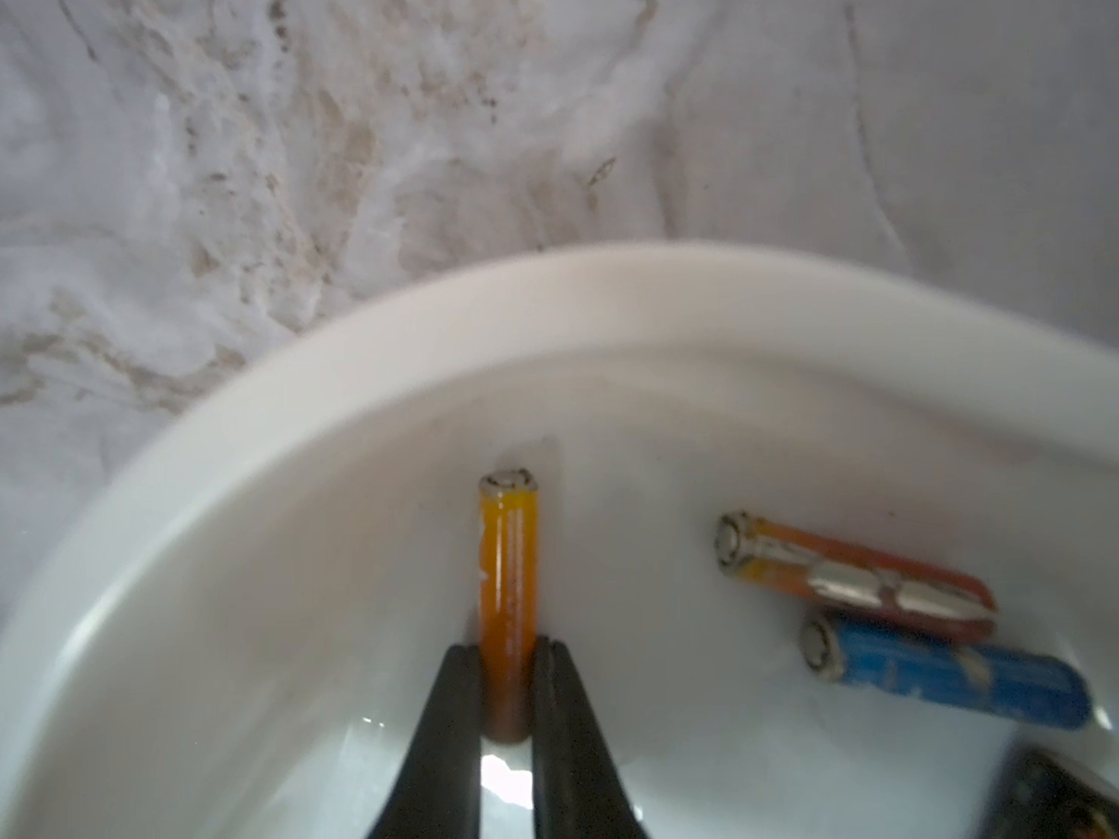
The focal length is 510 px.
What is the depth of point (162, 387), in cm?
9.9
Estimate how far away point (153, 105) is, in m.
0.096
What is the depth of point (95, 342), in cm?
9.9
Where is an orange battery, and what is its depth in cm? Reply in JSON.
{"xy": [507, 488], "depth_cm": 9.1}
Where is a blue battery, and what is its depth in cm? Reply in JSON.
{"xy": [1015, 684], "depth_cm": 8.5}
